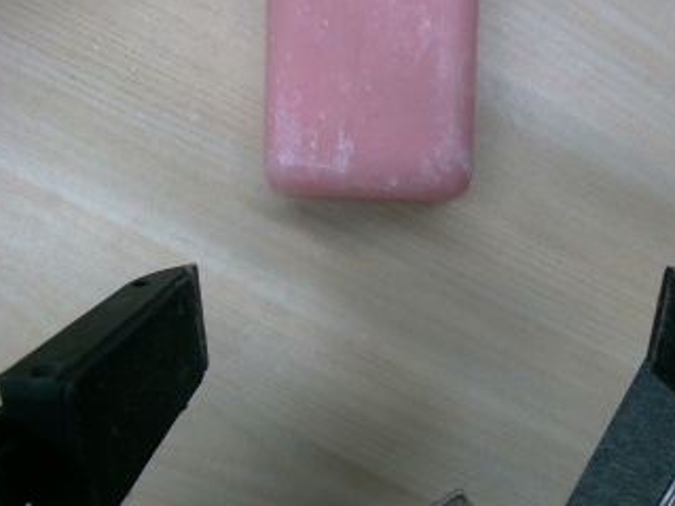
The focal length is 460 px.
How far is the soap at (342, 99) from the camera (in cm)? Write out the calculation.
Real size ≈ 5.1 cm
Endpoints: (265, 99), (475, 99)
Size in pixels = 475 - 265 = 210 px
Distance = focal length · real size / size in pixels = 460 · 5.1 / 210 = 11.2 cm
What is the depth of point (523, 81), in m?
0.140
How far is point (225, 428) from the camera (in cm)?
14.8
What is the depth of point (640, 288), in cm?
14.6
